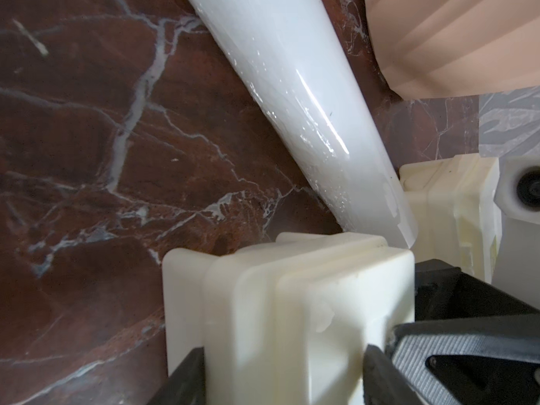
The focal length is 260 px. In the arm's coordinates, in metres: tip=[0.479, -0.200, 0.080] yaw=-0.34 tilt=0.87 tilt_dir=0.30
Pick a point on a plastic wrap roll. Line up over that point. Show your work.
Plastic wrap roll: at (268, 24)
Going straight down, the gripper lands at: (284, 360)
Error right in the image ≈ 0.010 m (measured in the arm's xy plane; from this camera angle, the point appears left of the landing spot)
Error up in the image ≈ 0.129 m
Image right, in the arm's axes = (cos(yaw), sin(yaw)) = (cos(-0.34), sin(-0.34)) = (0.943, -0.333)
Image up, in the arm's axes = (-sin(yaw), cos(yaw)) = (0.333, 0.943)
Move = error right · image right + error up · image up = 0.010 · (0.943, -0.333) + 0.129 · (0.333, 0.943) = (0.052, 0.118) m
Target = tip + move = (0.479, -0.200) + (0.052, 0.118) = (0.531, -0.082) m
Length of the move = √(0.052² + 0.118²) = 0.129 m
Already lined up (within 0.02 m)? 0.129 ≥ 0.02, so no
